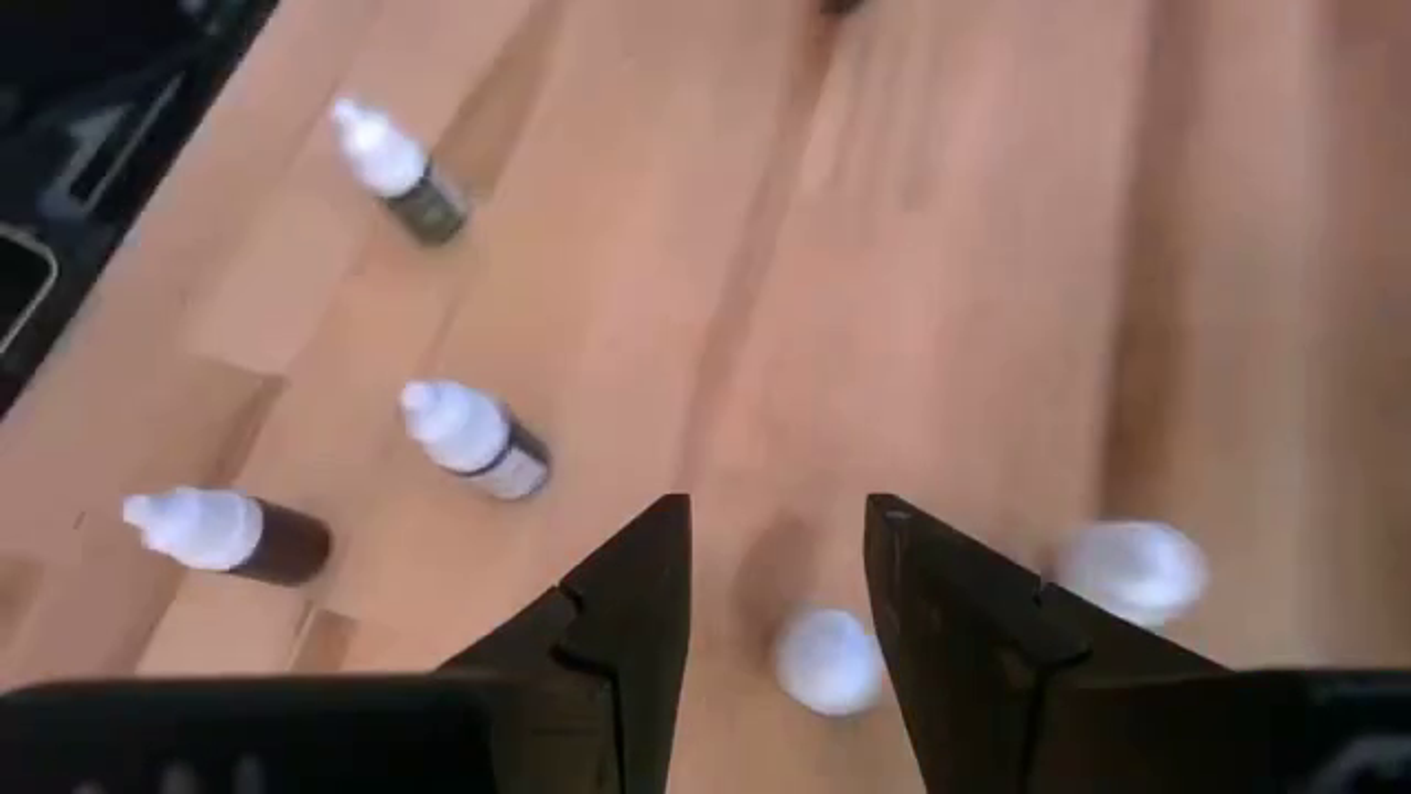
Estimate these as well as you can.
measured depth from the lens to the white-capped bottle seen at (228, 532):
6.3 inches.
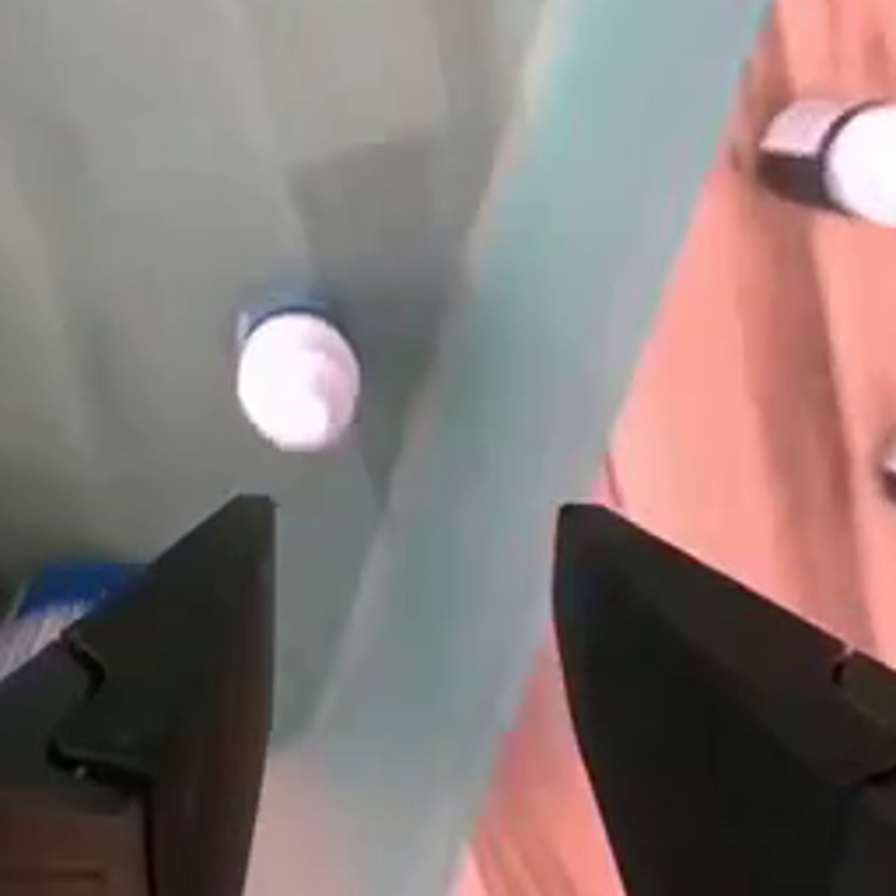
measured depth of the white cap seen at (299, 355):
6.4 inches.
